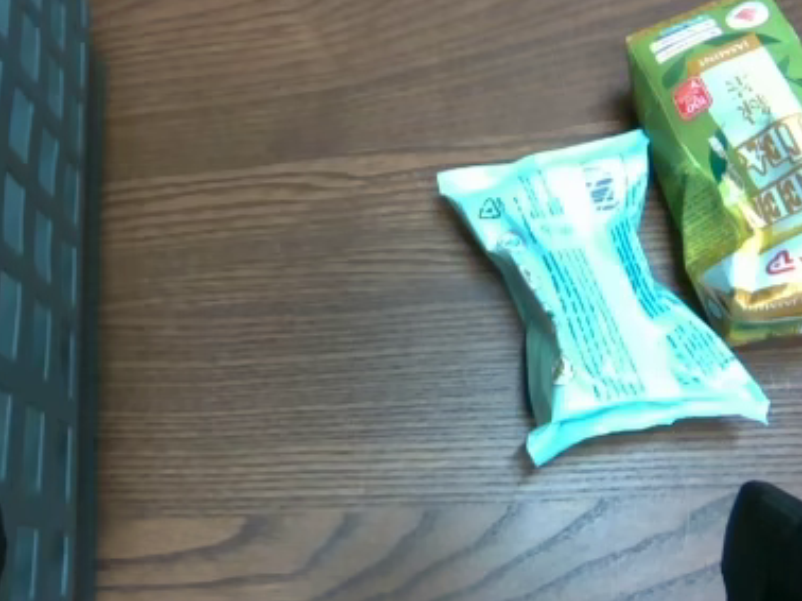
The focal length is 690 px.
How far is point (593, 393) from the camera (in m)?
0.23
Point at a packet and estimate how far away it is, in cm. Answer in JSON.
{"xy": [633, 368], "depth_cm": 23.5}
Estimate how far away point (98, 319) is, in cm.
31.4
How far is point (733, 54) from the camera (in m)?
0.26
